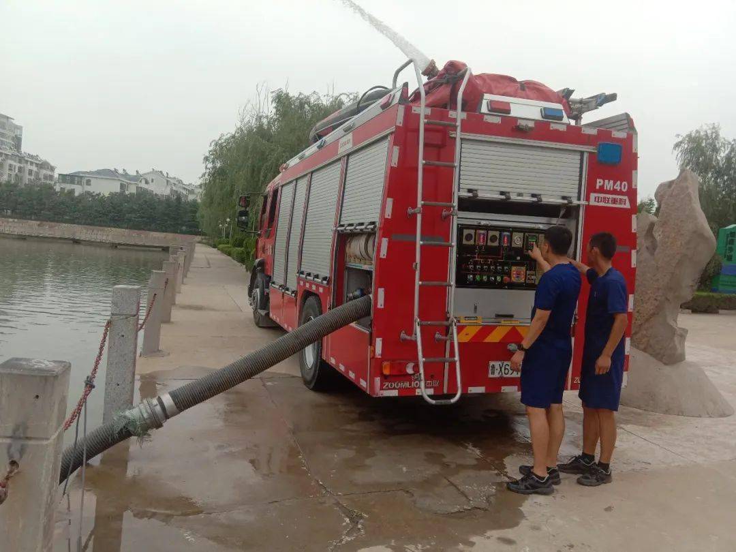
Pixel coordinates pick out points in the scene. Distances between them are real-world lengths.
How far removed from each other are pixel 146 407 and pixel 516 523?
2.66 meters

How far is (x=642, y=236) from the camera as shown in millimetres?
8281

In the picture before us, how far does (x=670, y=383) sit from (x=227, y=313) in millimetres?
9335

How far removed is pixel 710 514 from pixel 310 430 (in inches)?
128

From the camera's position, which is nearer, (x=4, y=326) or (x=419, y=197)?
(x=419, y=197)

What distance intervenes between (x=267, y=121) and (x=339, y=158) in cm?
1694

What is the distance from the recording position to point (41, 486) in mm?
2404

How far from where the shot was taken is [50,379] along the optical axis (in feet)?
7.97

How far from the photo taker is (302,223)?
794 cm

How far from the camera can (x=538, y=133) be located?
17.3 ft

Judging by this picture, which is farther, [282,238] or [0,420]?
[282,238]

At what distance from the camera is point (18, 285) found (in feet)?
57.9

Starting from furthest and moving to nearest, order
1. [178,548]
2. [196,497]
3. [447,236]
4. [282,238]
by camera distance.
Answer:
[282,238], [447,236], [196,497], [178,548]

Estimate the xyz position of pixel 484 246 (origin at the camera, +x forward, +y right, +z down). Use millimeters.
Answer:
(5426, 1013, -258)

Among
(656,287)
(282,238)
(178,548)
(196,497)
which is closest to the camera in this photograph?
(178,548)

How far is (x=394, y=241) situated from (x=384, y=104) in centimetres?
138

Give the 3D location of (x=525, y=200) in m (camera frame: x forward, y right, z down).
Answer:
(5.24, 1.33, -0.64)

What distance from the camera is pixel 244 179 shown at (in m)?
21.0

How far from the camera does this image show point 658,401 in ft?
23.5

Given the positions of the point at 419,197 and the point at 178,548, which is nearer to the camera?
the point at 178,548

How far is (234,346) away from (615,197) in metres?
6.35

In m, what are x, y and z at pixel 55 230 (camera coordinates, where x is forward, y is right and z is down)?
(62.47, -31.36, -4.62)

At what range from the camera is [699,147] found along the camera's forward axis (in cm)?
3450
